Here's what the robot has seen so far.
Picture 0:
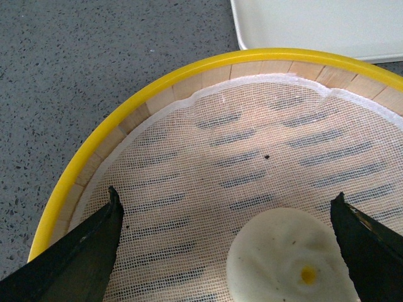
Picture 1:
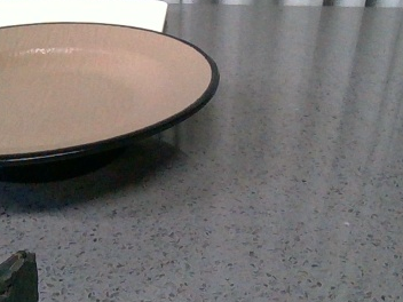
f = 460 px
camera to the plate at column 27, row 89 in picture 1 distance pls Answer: 32.6 centimetres.
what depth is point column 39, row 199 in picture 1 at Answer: 24.3 centimetres.
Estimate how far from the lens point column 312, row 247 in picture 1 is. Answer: 21.9 centimetres.
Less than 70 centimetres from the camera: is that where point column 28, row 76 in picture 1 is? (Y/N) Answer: Y.
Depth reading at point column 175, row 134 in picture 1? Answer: 31.7 centimetres.
